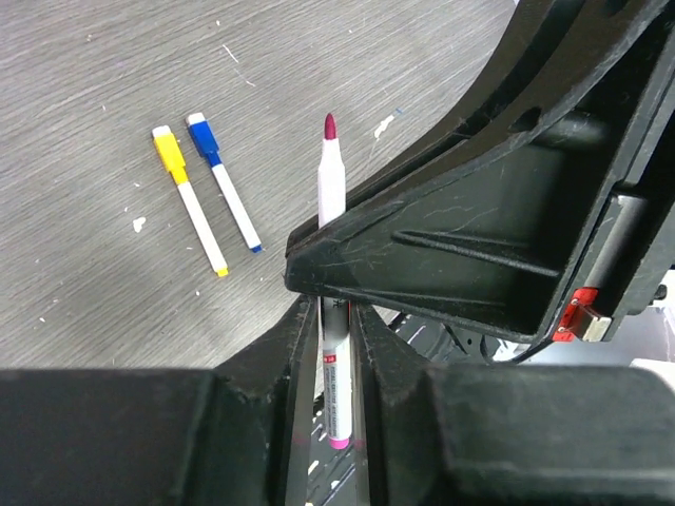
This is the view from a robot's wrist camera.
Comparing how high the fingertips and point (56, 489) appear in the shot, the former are higher.
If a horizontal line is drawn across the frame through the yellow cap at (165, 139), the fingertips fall below it.
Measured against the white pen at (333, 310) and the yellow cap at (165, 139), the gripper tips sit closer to the white pen.
